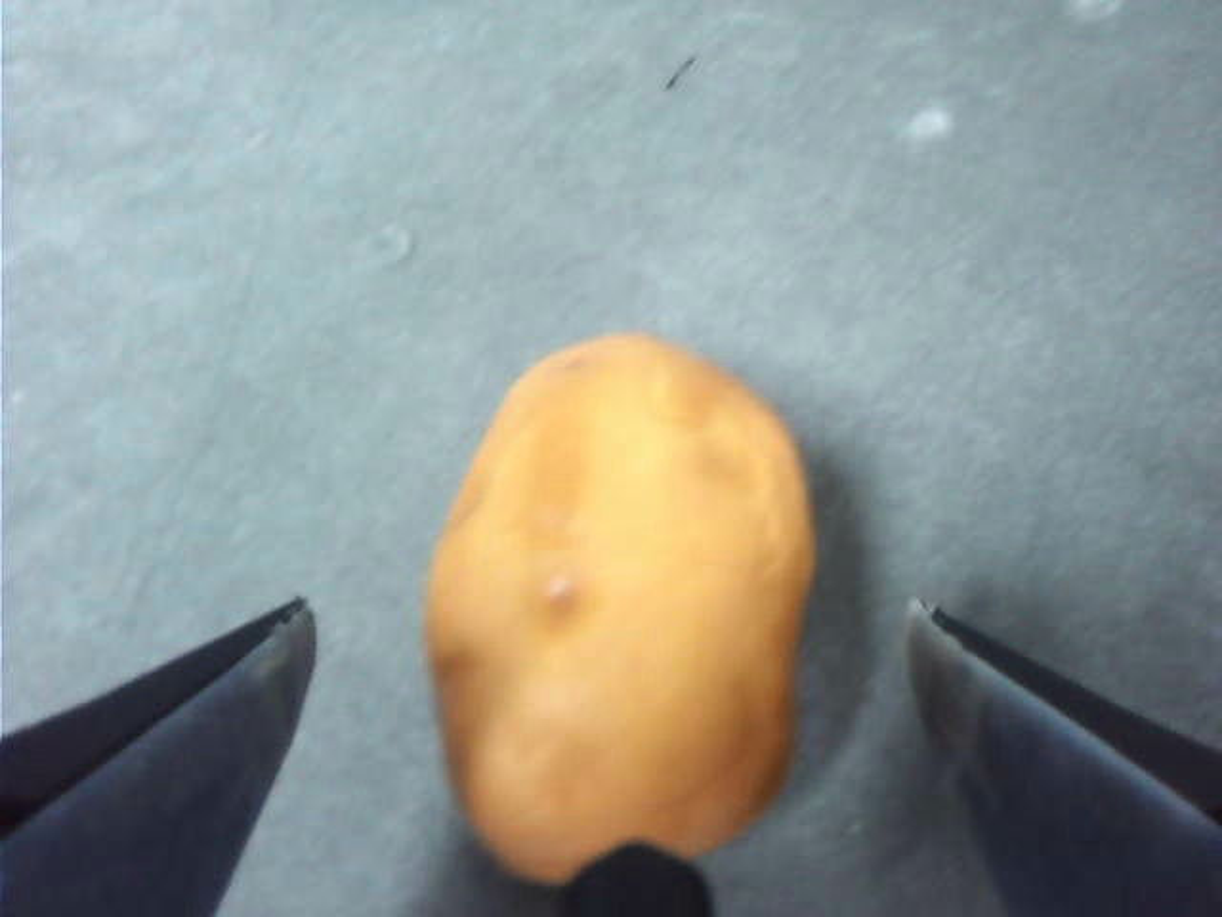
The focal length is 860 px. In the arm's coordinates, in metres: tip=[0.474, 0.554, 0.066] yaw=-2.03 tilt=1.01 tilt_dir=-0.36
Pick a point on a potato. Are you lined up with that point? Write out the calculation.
Potato: pixel (621, 602)
Where the gripper would land if lowered straight down: (625, 621)
Error right in the image ~ 0.001 m
Error up in the image ~ -0.003 m
Image right, in the arm's axes = (cos(yaw), sin(yaw)) = (cos(-2.03), sin(-2.03)) = (-0.443, -0.896)
Image up, in the arm's axes = (-sin(yaw), cos(yaw)) = (0.896, -0.443)
Move = error right * image right + error up * image up = 0.001 * (-0.443, -0.896) + (-0.003) * (0.896, -0.443) = (-0.003, 0.000) m
New position = tip + move = (0.474, 0.554) + (-0.003, 0.000) = (0.471, 0.554) m
Length of the move = sqrt((-0.003)**2 + 0.000**2) = 0.003 m
Lined up (within 0.02 m)? 0.003 < 0.02, so yes
